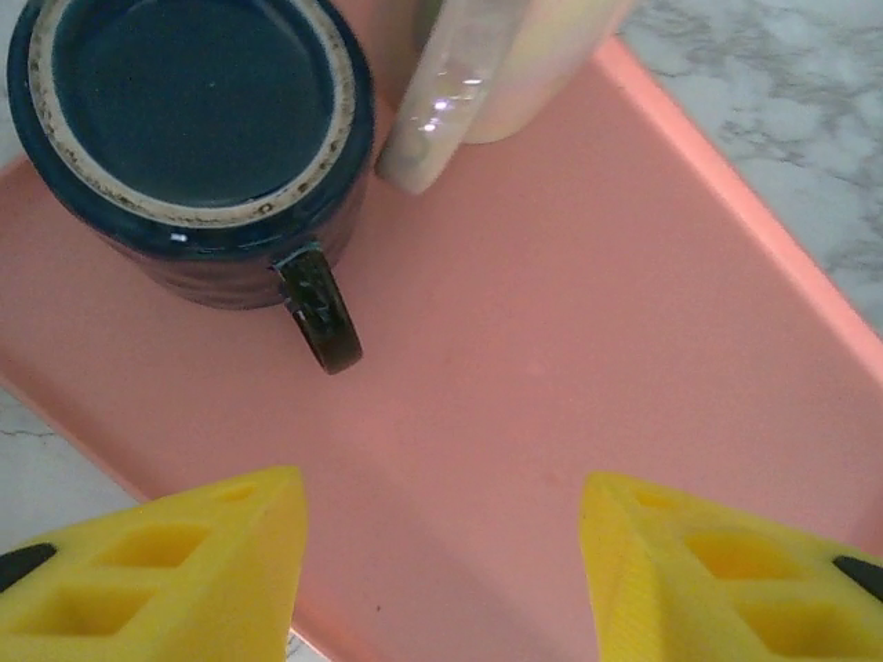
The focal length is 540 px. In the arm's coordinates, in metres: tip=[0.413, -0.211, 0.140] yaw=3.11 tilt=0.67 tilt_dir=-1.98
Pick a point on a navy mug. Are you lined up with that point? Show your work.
Navy mug: at (200, 130)
Where the gripper would land if lowered vertically: (359, 435)
Gap right in the picture ≈ -0.050 m
Gap up in the picture ≈ 0.078 m
Picture right, in the arm's axes = (cos(yaw), sin(yaw)) = (cos(3.11), sin(3.11)) = (-1.000, 0.032)
Picture up, in the arm's axes = (-sin(yaw), cos(yaw)) = (-0.032, -1.000)
Move = gap right × picture right + gap up × picture up = -0.050 × (-1.000, 0.032) + 0.078 × (-0.032, -1.000) = (0.048, -0.080) m
New position = tip + move = (0.413, -0.211) + (0.048, -0.080) = (0.461, -0.291) m
Length of the move = √(0.048² + (-0.080)²) = 0.093 m
Lined up (within 0.02 m)? 0.093 ≥ 0.02, so no
